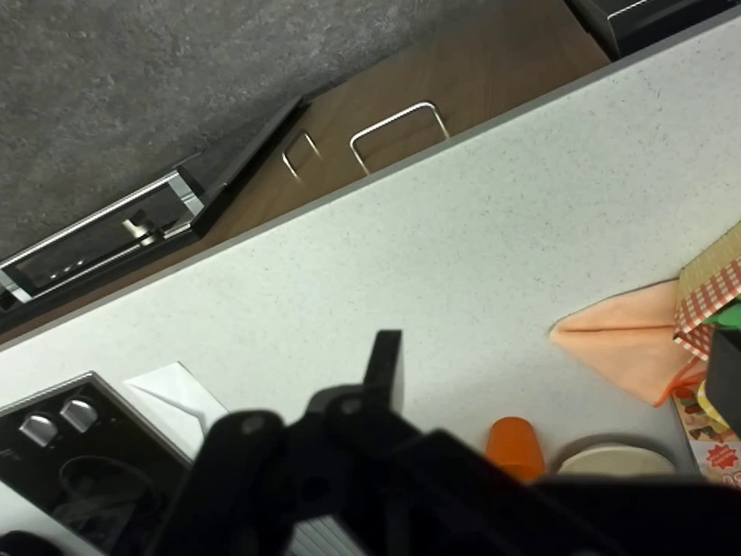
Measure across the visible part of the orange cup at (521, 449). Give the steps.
Actual size ≈ 8.5 cm
Opposite edges: (490, 427), (545, 467)
Apparent size = √((545 − 490)² + (467 − 427)²) = 68 px
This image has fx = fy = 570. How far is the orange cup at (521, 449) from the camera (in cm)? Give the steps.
Distance = focal length × actual size / apparent size = 570 × 8.5 / 68 = 71.2 cm
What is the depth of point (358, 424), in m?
0.110
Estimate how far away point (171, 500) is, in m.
0.839
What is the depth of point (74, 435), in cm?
76.5
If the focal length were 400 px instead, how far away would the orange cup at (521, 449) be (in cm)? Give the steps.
Distance = focal length × actual size / apparent size = 400 × 8.5 / 68 = 50.0 cm
